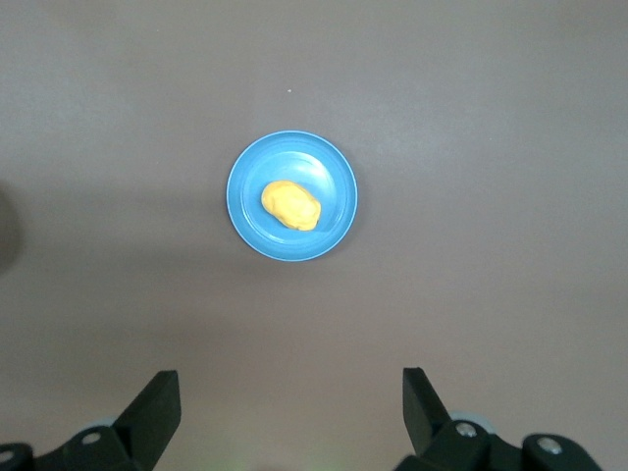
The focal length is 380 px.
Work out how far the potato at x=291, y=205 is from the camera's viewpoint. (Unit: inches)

The depth is 21 in.

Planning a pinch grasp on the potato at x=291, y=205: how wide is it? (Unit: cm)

Somewhere near 6 cm.

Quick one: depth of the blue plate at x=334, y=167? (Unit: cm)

Approximately 57 cm.

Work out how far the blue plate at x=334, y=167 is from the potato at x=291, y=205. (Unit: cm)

It comes to 9 cm.

